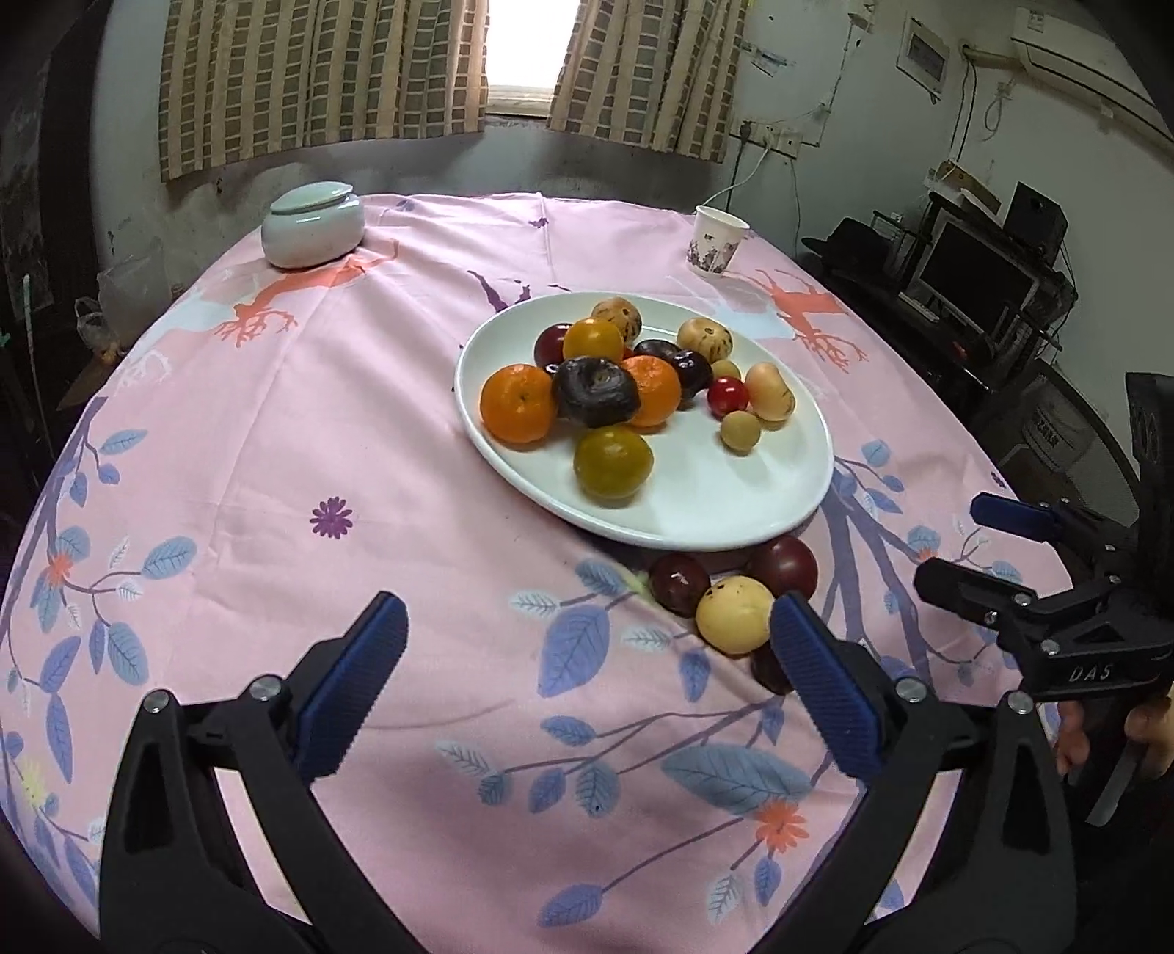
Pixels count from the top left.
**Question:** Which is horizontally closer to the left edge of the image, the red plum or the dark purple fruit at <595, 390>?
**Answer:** the dark purple fruit

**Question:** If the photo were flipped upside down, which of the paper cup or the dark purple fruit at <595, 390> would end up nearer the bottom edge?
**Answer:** the paper cup

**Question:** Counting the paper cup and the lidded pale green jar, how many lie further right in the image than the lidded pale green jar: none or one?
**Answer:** one

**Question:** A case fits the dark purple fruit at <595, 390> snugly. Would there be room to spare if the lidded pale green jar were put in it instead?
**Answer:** no

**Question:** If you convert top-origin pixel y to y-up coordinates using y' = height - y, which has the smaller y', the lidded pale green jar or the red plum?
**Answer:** the red plum

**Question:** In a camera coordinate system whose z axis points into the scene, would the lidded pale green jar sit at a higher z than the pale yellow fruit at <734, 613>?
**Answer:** yes

